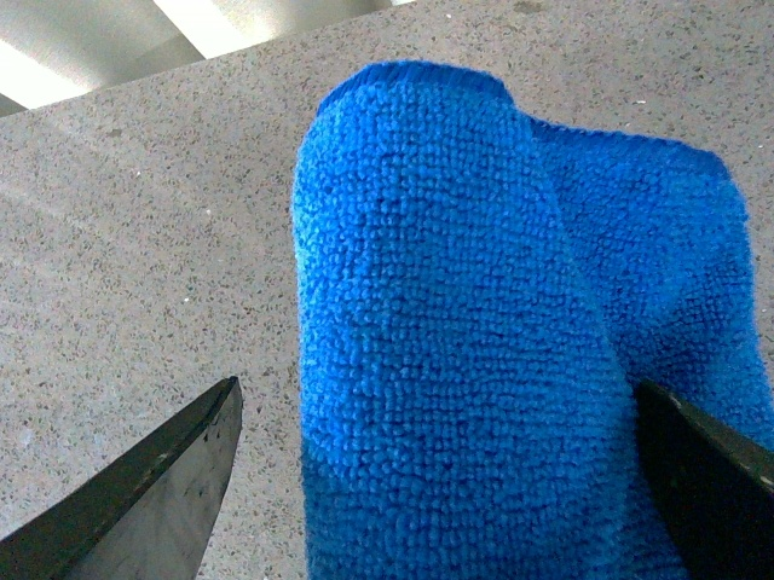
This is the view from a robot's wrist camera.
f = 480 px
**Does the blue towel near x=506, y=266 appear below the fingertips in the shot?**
No.

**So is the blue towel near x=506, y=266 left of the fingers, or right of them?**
Right, I think.

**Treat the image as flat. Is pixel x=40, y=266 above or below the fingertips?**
Pixel x=40, y=266 appears above the fingertips in the image.

